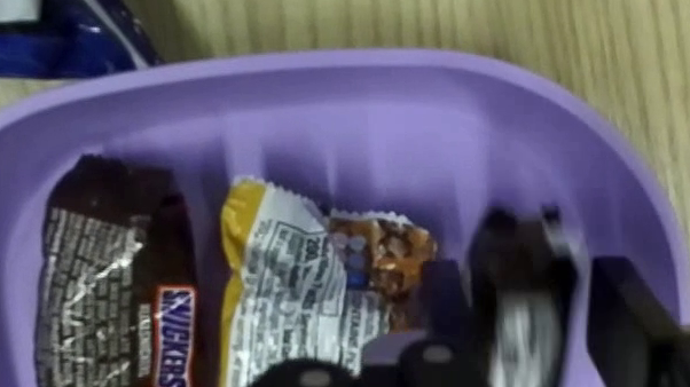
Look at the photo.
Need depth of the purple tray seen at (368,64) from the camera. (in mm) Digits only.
170
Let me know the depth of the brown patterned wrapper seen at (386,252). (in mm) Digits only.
193
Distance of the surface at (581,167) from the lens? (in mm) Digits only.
192
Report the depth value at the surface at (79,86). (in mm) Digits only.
174
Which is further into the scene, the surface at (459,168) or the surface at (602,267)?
surface at (459,168)
